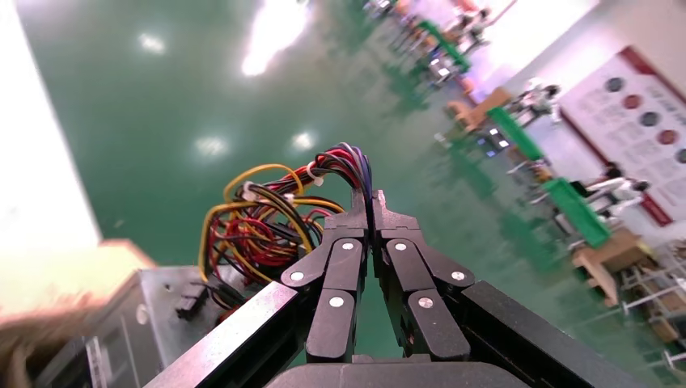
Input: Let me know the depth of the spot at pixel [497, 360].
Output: approx. 87mm
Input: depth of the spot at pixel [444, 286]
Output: approx. 99mm
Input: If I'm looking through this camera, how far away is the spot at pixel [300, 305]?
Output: approx. 96mm
